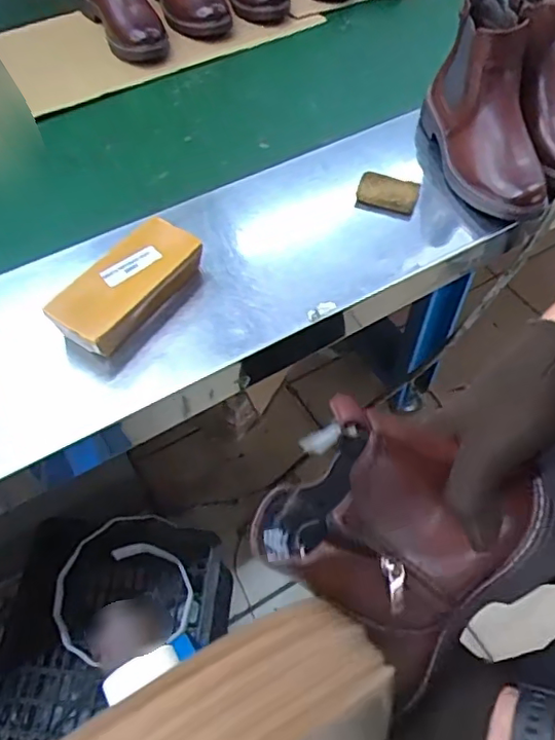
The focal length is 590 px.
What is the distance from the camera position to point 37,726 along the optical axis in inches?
32.98

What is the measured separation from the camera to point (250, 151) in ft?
2.74

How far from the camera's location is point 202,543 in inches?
38.92

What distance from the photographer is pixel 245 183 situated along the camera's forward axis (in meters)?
0.71

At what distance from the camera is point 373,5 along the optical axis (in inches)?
39.51

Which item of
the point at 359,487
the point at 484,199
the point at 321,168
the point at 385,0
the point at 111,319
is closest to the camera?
the point at 359,487

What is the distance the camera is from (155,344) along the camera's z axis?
0.58 meters

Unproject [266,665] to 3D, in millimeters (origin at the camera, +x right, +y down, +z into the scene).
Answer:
(-5, 136, 274)

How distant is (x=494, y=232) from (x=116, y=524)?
72.4 cm

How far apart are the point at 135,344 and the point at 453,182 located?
16.52 inches

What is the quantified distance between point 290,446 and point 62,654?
2.034 feet

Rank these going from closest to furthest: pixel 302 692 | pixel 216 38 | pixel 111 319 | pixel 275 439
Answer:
pixel 302 692
pixel 111 319
pixel 216 38
pixel 275 439

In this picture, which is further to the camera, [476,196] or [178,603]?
[178,603]

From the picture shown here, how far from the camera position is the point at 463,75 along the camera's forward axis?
0.66m

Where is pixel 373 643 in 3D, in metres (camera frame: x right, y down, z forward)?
(0.057, 0.162, 0.352)

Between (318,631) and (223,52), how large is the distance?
876 millimetres

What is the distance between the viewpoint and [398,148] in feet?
2.60

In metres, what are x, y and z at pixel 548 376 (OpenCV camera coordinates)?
(0.143, 0.004, 0.313)

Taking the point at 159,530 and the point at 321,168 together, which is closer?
the point at 321,168

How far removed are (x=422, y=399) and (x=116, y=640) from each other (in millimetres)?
833

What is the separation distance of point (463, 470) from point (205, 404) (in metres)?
0.32

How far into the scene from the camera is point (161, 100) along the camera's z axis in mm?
832

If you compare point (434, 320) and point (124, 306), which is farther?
point (434, 320)
